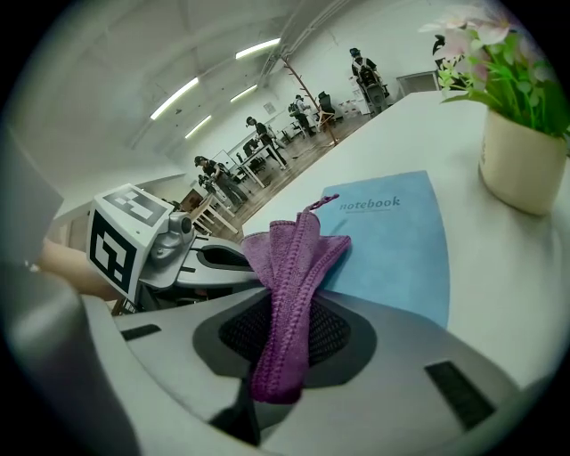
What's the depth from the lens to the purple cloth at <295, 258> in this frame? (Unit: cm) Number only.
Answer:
10.1
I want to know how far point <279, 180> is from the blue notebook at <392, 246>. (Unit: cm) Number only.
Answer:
306.0
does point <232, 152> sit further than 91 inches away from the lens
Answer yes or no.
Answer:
yes
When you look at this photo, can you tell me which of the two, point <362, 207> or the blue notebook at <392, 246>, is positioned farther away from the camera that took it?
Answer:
point <362, 207>
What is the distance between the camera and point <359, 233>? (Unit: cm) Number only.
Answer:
13.0
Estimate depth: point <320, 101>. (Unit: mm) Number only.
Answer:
3488
